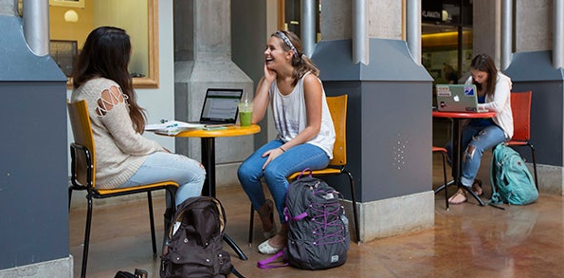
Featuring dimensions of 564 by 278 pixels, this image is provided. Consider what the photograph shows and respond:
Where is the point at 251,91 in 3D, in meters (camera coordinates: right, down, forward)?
(-0.33, -0.52, 7.24)

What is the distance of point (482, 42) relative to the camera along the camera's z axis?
33.5ft

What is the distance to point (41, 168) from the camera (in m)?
3.06

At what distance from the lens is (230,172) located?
6.88m

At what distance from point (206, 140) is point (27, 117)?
1249 mm

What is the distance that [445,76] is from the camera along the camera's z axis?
43.3 feet

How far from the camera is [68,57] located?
5.80m

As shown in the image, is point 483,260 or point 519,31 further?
point 519,31

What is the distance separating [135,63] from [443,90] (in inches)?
113

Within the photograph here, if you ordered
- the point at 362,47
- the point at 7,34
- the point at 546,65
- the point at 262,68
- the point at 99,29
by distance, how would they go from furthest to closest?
the point at 262,68
the point at 546,65
the point at 362,47
the point at 99,29
the point at 7,34

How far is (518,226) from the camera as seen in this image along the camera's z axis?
4.91 m

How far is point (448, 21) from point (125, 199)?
341 inches

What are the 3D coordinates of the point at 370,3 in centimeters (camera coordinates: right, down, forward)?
(61, -93, 451)

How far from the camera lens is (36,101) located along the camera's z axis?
3039 millimetres

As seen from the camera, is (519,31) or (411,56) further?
(519,31)

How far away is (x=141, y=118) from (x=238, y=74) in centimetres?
349

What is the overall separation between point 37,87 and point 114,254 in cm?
149

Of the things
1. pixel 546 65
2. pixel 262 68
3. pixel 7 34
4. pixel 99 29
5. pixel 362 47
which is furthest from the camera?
pixel 262 68

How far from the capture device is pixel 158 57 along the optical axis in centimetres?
621

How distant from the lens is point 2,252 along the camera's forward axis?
2.96m

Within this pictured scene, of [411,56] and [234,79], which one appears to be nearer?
[411,56]

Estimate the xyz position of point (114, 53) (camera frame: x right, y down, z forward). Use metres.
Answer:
(-0.90, -0.46, 3.53)

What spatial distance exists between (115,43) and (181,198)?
94 cm
